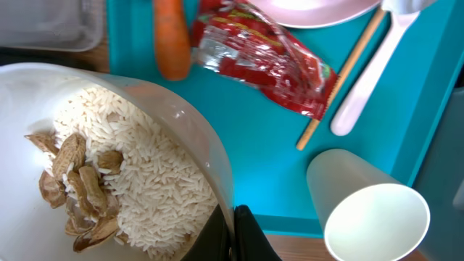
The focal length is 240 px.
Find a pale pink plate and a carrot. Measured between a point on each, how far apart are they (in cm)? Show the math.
Pale pink plate: at (299, 14), depth ≈ 19.0 cm
Carrot: at (171, 30), depth ≈ 18.4 cm
Offset in the image plane ≈ 10.3 cm
Depth offset = 19.0 - 18.4 = 0.6 cm
Total distance = √(offset in the image plane² + depth offset²) = √(10.3² + 0.6²) = 10.3 cm
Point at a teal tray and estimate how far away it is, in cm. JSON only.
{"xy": [258, 127], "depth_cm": 23.6}
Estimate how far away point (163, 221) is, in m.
0.108
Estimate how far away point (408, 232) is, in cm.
18.2
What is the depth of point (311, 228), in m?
0.268
